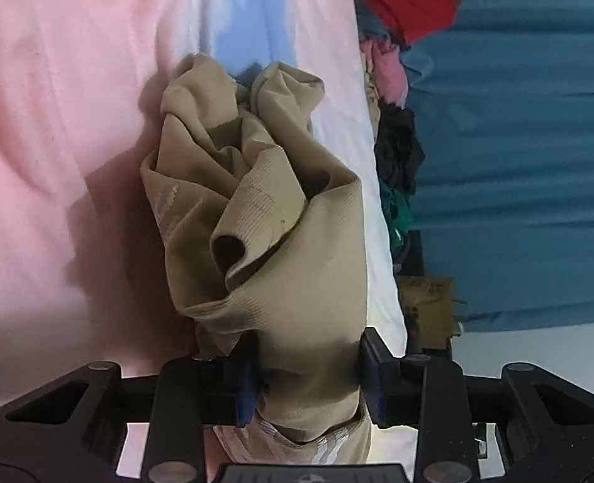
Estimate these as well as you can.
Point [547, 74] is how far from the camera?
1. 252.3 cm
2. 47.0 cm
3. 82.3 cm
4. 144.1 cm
4
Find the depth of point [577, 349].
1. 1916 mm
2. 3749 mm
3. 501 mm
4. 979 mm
1
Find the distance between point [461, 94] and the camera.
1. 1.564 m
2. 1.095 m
1
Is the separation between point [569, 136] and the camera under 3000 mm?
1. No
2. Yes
2
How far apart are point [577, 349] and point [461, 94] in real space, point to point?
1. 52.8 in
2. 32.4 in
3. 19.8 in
1
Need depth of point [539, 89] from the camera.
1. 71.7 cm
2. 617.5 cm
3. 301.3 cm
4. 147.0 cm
4
